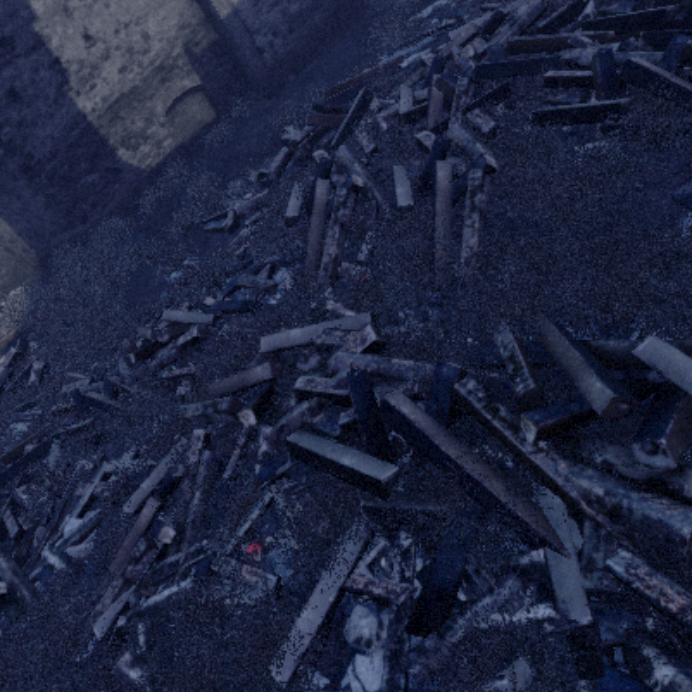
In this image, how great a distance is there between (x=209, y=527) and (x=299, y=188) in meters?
6.04

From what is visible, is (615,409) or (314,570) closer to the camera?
(615,409)

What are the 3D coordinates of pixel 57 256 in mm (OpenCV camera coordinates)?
(-8192, -2537, 14711)

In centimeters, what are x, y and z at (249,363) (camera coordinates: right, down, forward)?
(-129, 23, 709)

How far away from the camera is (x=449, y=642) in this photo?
3.97 m

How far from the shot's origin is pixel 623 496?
3949mm

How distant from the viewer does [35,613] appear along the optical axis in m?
5.90

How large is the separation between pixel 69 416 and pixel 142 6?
34.8ft

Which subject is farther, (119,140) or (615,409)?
(119,140)

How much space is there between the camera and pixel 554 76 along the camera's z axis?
7690 millimetres

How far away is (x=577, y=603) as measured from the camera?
3.89 metres

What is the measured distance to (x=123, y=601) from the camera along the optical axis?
560 cm

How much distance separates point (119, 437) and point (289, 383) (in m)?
2.70

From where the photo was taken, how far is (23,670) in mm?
5437

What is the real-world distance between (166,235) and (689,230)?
9831 mm

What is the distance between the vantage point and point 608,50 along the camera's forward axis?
23.7ft

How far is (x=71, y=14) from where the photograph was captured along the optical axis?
1233cm

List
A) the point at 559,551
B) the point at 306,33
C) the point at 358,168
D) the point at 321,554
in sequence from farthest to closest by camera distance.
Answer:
the point at 306,33
the point at 358,168
the point at 321,554
the point at 559,551

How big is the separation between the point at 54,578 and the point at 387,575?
4.47 meters

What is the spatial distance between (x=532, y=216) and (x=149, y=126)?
11.6 meters

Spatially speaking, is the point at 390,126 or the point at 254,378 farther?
the point at 390,126

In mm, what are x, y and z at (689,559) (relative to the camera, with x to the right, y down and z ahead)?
(2130, 1356, 3793)

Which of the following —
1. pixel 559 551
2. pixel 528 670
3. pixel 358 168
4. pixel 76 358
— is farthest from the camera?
pixel 76 358
